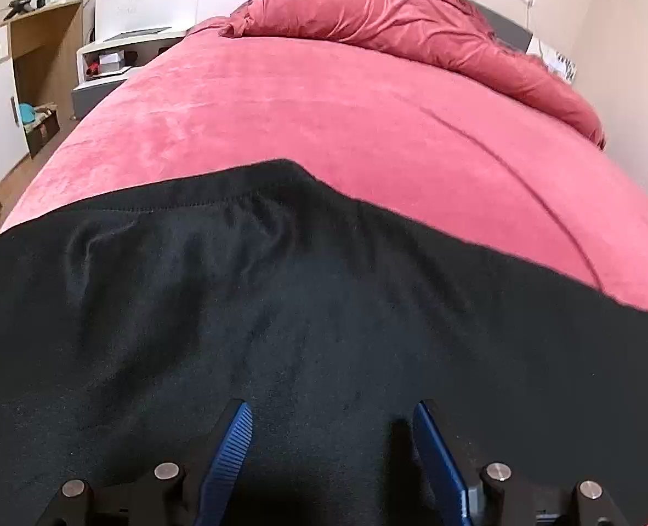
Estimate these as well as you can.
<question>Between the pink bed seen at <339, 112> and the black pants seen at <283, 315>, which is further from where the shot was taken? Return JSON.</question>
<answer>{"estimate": "pink bed"}</answer>
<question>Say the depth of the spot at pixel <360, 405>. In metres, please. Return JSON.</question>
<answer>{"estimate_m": 0.132}</answer>
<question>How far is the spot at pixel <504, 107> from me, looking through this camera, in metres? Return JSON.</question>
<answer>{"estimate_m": 0.767}</answer>
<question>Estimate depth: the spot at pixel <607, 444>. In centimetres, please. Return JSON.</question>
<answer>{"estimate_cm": 13.0}</answer>
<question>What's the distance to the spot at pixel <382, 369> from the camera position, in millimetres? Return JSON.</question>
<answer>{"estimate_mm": 144}</answer>
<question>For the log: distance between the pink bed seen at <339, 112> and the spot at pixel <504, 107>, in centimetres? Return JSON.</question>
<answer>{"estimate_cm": 64.9}</answer>
